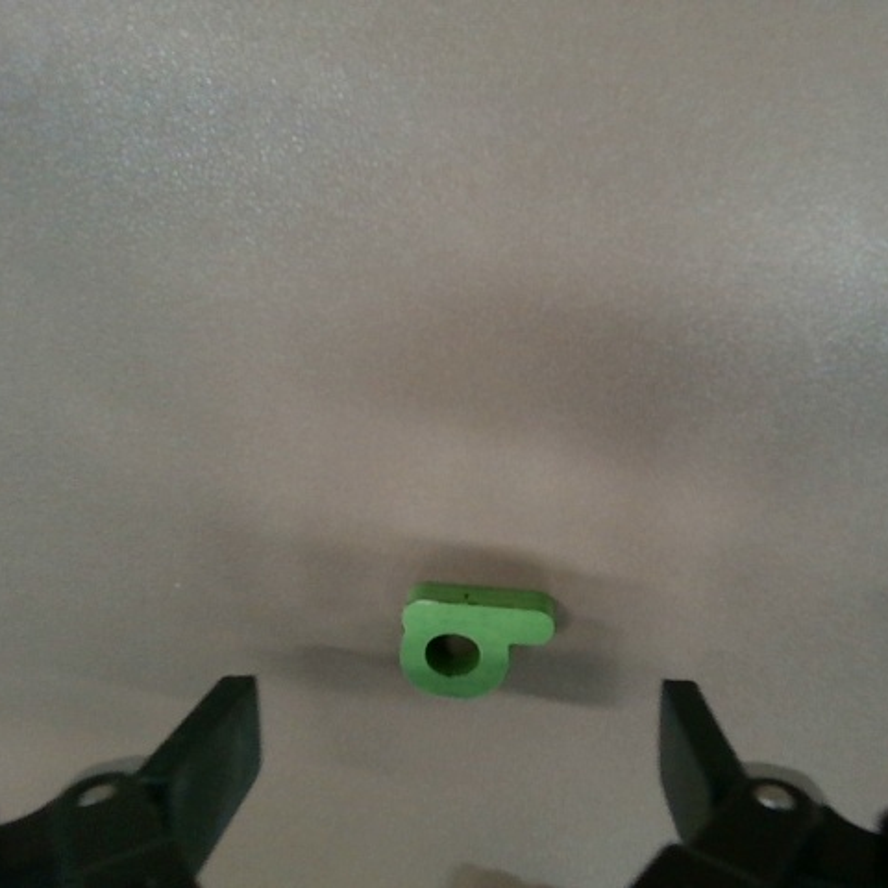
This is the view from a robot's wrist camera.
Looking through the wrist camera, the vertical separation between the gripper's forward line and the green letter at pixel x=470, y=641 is 2.0 centimetres up.
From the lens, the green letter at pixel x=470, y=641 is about 16.1 centimetres away.
